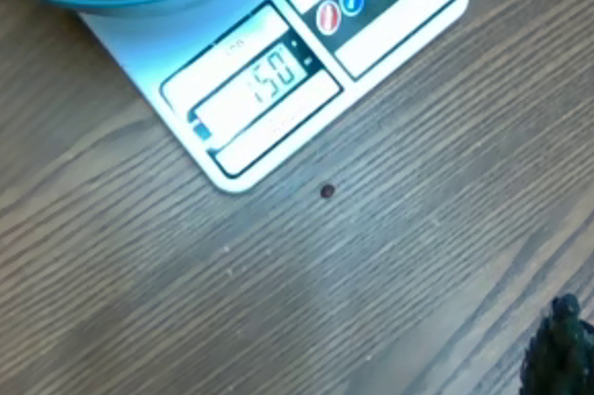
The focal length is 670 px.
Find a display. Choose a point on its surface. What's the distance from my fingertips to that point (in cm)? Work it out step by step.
Where the fingertips would meet: at (214, 346), depth ≈ 9.5 cm
Display: at (270, 77), depth ≈ 31.0 cm
Ahead = object depth - fingertip depth = 31.0 - 9.5 = 21.5 cm
Right of the fingertips ≈ 2.4 cm
Down from the fingertips ≈ -4.9 cm
Straight-line distance = √(ahead² + right² + down²) = √(21.5² + 2.4² + (-4.9)²) = 22.2 cm
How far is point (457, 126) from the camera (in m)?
0.317
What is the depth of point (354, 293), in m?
0.304
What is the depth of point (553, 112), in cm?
31.5
